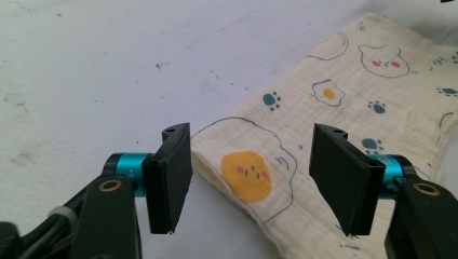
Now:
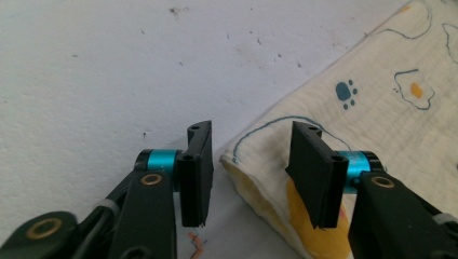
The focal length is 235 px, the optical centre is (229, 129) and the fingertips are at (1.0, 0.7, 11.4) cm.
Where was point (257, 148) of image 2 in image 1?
[204, 137]
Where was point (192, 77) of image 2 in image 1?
[169, 105]
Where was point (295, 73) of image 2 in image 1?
[243, 94]
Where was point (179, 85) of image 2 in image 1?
[161, 111]
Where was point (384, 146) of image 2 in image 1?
[301, 132]
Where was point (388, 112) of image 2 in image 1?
[305, 110]
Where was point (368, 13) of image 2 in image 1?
[304, 46]
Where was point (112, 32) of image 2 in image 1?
[118, 84]
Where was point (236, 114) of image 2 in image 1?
[198, 125]
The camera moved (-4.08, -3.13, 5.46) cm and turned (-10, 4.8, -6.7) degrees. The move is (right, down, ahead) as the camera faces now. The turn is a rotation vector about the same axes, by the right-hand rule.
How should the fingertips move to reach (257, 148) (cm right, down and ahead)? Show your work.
Same point in image 1: (204, 137)
Lens distortion: small
With the camera's turn undone = (204, 137) rotated by (10, -4.8, 6.7) degrees = (185, 91)
Disparity in x = 185 - 257 = -72 px
Pixels from centre = 185 - 229 = -44 px
Depth = (focal length * move right - pixels from centre * move ahead) / disparity = (235 * (-4.08) - (-44) * 5.46) / (-72) = (-958.8 - (-240.24)) / (-72) = -718.56 / (-72) = 10.0 cm
Right of the camera = (x - centre x) * depth / focal length = (257 - 229) * 10.0 / 235 = 1.2 cm
Down from the camera = (y - centre y) * depth / focal length = (148 - 129) * 10.0 / 235 = 0.8 cm
Offset = (right, down, depth) - fingertips = (1.2, 0.8, 10.0) - (1.0, 0.7, 11.4) = (0.2, 0.1, -1.4) cm
Between the fingers? yes
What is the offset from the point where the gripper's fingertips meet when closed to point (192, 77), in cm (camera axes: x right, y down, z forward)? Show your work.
Same point in image 1: (169, 105)
Lens distortion: small
With the camera's turn undone = (169, 105) rotated by (10, -4.8, 6.7) degrees = (151, 53)
Disparity in x = 151 - 192 = -41 px
Pixels from centre = 151 - 229 = -78 px
Depth = (focal length * move right - pixels from centre * move ahead) / disparity = (235 * (-4.08) - (-78) * 5.46) / (-41) = (-958.8 - (-425.88)) / (-41) = -532.92 / (-41) = 13.0 cm
Right of the camera = (x - centre x) * depth / focal length = (192 - 229) * 13.0 / 235 = -2.0 cm
Down from the camera = (y - centre y) * depth / focal length = (77 - 129) * 13.0 / 235 = -2.9 cm
Offset = (right, down, depth) - fingertips = (-2.0, -2.9, 13.0) - (1.0, 0.7, 11.4) = (-3.0, -3.6, 1.6) cm
Between the fingers? no
